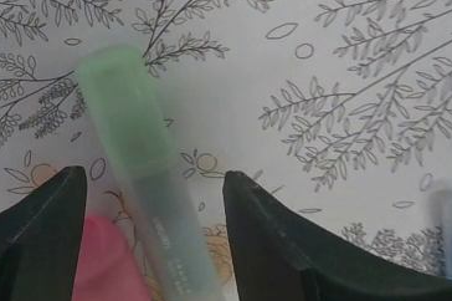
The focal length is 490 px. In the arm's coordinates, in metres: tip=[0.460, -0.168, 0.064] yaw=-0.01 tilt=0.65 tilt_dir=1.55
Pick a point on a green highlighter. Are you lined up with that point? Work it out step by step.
Green highlighter: at (116, 85)
Going straight down, the gripper lands at: (153, 158)
Offset right in the picture ~ -0.012 m
Offset up in the picture ~ 0.026 m
Picture right, in the arm's axes = (cos(yaw), sin(yaw)) = (cos(-0.01), sin(-0.01)) = (1.000, -0.010)
Picture up, in the arm's axes = (-sin(yaw), cos(yaw)) = (0.010, 1.000)
Move = offset right * picture right + offset up * picture up = -0.012 * (1.000, -0.010) + 0.026 * (0.010, 1.000) = (-0.012, 0.026) m
New position = tip + move = (0.460, -0.168) + (-0.012, 0.026) = (0.448, -0.142) m
Length of the move = sqrt((-0.012)**2 + 0.026**2) = 0.029 m
Lined up (within 0.02 m)? 0.029 >= 0.02, so no
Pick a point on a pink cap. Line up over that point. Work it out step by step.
Pink cap: at (111, 300)
Going straight down, the gripper lands at: (153, 158)
Offset right in the picture ~ -0.015 m
Offset up in the picture ~ -0.045 m
Picture right, in the arm's axes = (cos(yaw), sin(yaw)) = (cos(-0.01), sin(-0.01)) = (1.000, -0.010)
Picture up, in the arm's axes = (-sin(yaw), cos(yaw)) = (0.010, 1.000)
Move = offset right * picture right + offset up * picture up = -0.015 * (1.000, -0.010) + (-0.045) * (0.010, 1.000) = (-0.015, -0.045) m
New position = tip + move = (0.460, -0.168) + (-0.015, -0.045) = (0.445, -0.213) m
Length of the move = sqrt((-0.015)**2 + (-0.045)**2) = 0.047 m
Lined up already (within 0.02 m)? 0.047 >= 0.02, so no
